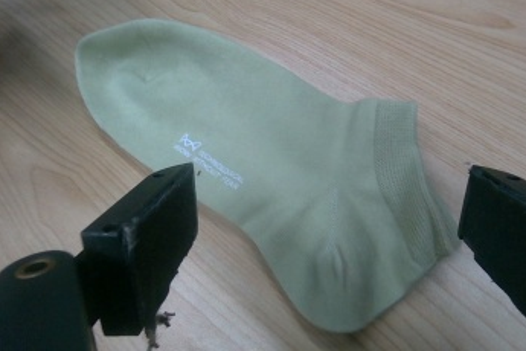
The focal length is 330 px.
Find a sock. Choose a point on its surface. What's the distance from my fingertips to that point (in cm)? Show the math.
Where the fingertips would meet: at (321, 186), depth: about 11.2 cm
Sock: at (305, 159), depth: about 15.1 cm
Forward = object depth - fingertip depth = 15.1 - 11.2 = 3.9 cm
Right of the fingertips: about -0.4 cm
Down from the fingertips: about -1.0 cm
Total distance = sqrt(forward^2 + right^2 + down^2) = sqrt(3.9^2 + (-0.4)^2 + (-1.0)^2) = 4.0 cm
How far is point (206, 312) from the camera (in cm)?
13.6
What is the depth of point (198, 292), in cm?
14.0
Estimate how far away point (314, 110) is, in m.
0.159
